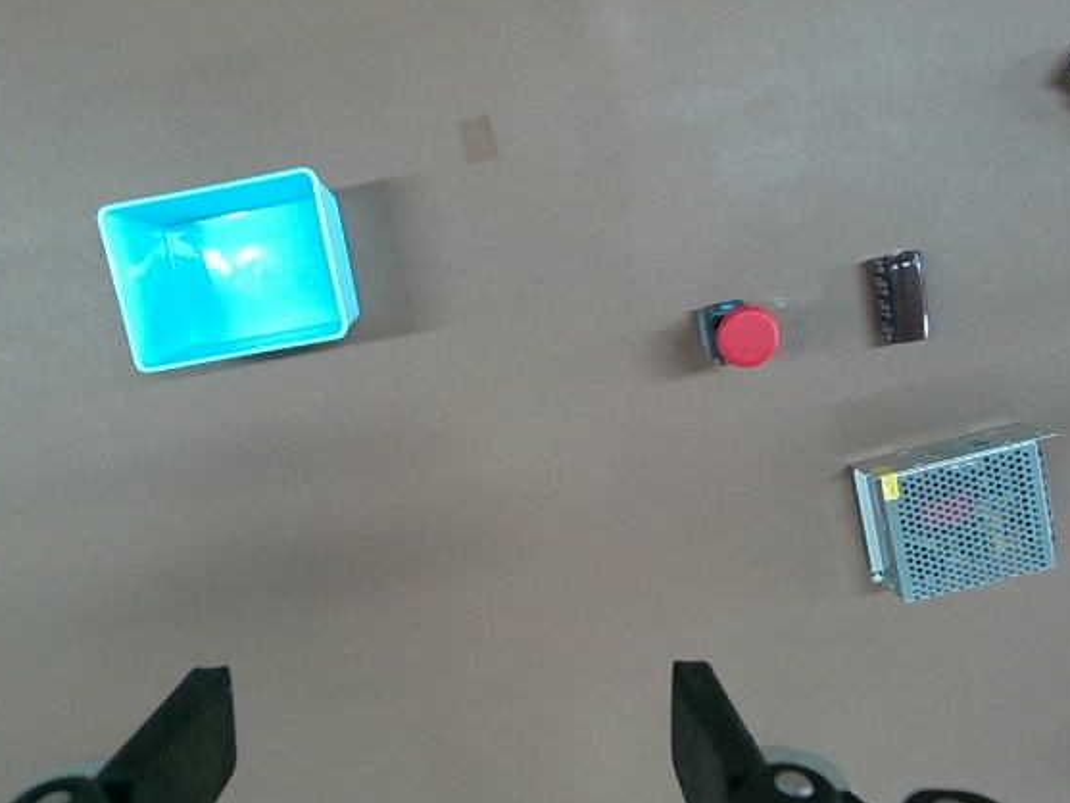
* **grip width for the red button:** 39 mm.
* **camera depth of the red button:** 472 mm.
